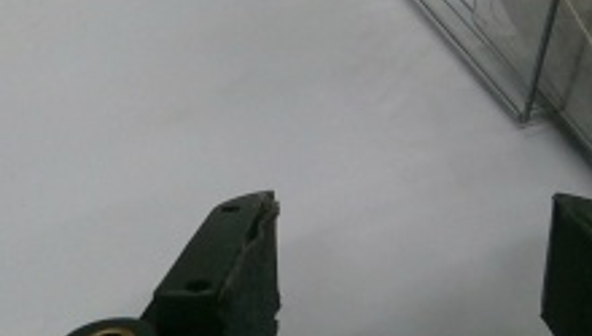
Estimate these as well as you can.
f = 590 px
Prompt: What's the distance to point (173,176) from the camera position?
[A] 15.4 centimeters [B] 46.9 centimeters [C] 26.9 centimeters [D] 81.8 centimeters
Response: A

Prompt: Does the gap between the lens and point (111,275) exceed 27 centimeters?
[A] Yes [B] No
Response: B

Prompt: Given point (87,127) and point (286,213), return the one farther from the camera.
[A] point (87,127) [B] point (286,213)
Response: A

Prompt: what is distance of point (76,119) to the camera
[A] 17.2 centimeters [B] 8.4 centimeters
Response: A

